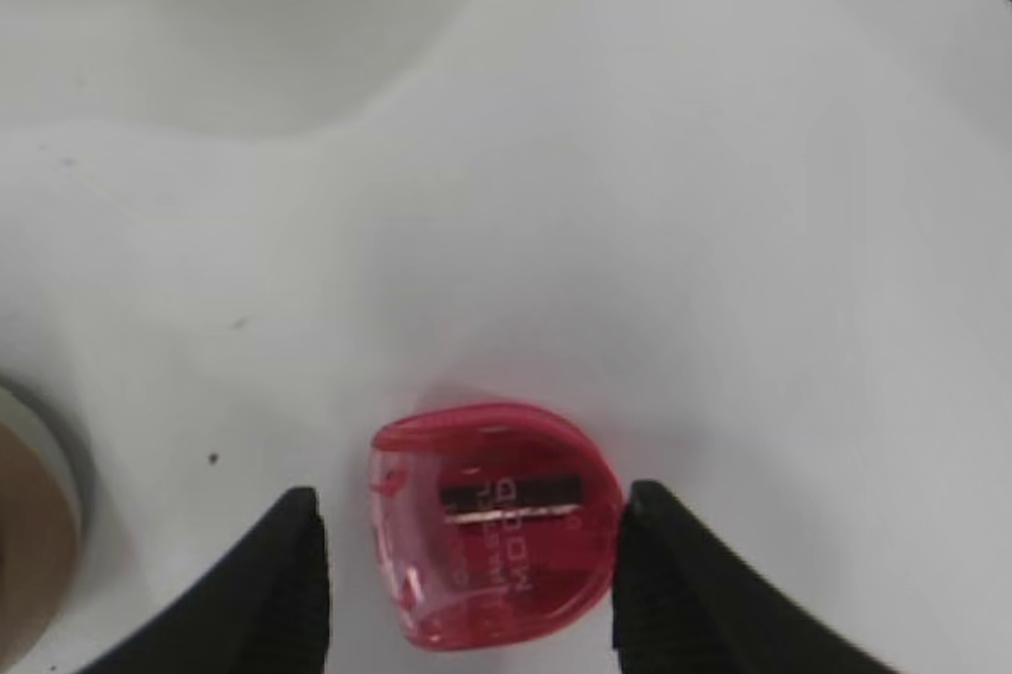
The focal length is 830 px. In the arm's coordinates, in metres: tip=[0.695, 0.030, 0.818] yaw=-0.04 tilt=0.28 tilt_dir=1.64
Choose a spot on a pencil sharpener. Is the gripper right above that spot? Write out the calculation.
Pencil sharpener: pixel (497, 521)
Spot straight below the gripper: (467, 494)
Gap right in the picture ≈ 0.004 m
Gap up in the picture ≈ -0.005 m
Picture right, in the arm's axes = (cos(yaw), sin(yaw)) = (cos(-0.04), sin(-0.04)) = (0.999, -0.040)
Picture up, in the arm's axes = (-sin(yaw), cos(yaw)) = (0.040, 0.999)
Move = gap right · picture right + gap up · picture up = 0.004 · (0.999, -0.040) + (-0.005) · (0.040, 0.999) = (0.004, -0.005) m
New position = tip + move = (0.695, 0.030) + (0.004, -0.005) = (0.699, 0.025) m
Length of the move = √(0.004² + (-0.005)²) = 0.006 m
Lined up (within 0.02 m)? 0.006 < 0.02, so yes
